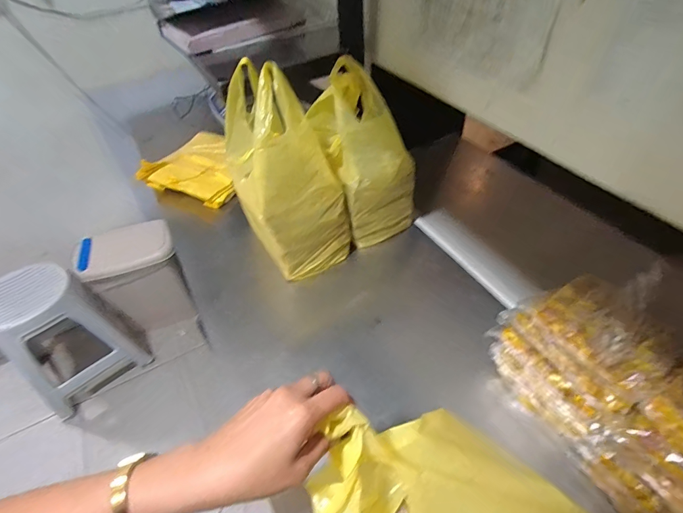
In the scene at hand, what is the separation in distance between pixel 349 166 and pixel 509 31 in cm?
30.0

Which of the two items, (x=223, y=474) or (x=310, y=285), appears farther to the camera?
(x=310, y=285)

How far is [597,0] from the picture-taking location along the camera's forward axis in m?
0.41

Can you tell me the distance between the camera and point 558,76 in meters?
0.48

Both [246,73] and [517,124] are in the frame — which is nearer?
[517,124]

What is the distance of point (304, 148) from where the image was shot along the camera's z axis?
1.977 feet

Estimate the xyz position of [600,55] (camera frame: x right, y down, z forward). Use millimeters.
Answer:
(292, -226, 431)

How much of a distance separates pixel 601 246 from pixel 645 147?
42.5cm

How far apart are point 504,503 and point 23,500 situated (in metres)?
0.40

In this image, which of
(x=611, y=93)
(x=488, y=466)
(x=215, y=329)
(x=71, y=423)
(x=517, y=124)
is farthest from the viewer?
(x=71, y=423)

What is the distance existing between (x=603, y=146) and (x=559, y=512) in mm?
402

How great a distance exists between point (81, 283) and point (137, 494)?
128.9 cm

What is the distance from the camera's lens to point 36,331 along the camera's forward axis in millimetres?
1200

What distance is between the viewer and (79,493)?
26.7 cm

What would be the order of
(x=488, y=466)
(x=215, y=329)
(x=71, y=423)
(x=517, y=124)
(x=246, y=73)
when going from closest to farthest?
(x=488, y=466), (x=517, y=124), (x=246, y=73), (x=215, y=329), (x=71, y=423)

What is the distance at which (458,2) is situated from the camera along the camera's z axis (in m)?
0.56

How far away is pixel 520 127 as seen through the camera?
1.767 feet

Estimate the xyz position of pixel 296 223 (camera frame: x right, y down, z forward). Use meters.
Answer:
(-0.077, -0.056, 0.657)

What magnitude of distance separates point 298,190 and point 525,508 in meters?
0.50

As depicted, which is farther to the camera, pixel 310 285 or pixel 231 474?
pixel 310 285

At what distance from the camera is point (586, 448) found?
0.47 m

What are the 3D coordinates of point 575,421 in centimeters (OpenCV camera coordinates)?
(29.8, 21.0, 48.9)

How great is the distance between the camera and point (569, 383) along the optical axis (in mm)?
471
